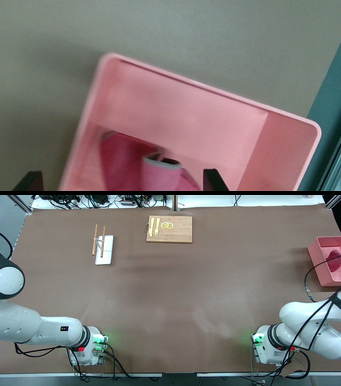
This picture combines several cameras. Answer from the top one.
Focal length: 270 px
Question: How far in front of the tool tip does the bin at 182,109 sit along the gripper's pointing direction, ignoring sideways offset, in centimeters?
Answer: around 21.0 centimeters

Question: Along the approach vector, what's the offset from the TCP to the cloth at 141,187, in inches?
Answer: around 5.4 inches

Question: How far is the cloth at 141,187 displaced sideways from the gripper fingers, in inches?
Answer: 0.4 inches right

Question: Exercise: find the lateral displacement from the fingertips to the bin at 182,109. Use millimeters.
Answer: 69 millimeters right

